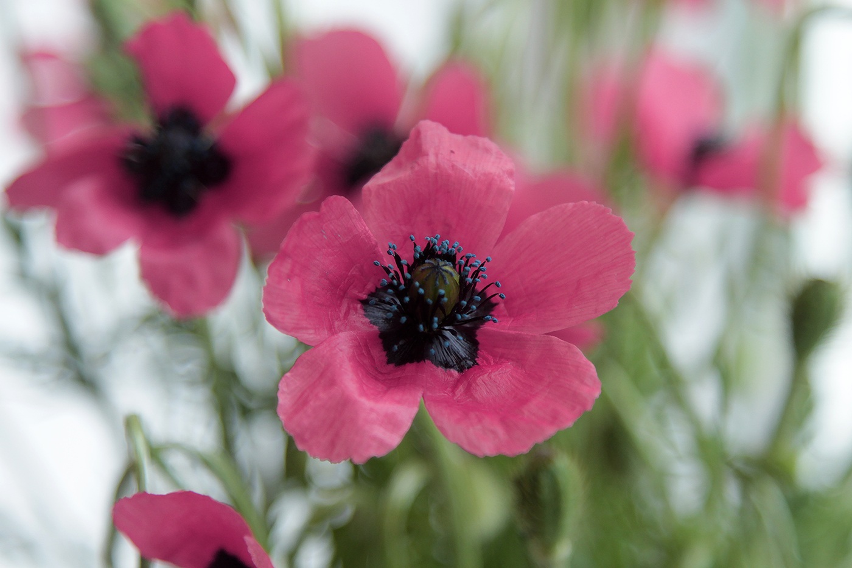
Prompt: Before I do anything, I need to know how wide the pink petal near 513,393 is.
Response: roughly 0.023 metres

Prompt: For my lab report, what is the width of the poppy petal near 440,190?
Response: roughly 0.022 metres

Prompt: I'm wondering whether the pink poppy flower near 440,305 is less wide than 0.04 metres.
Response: no

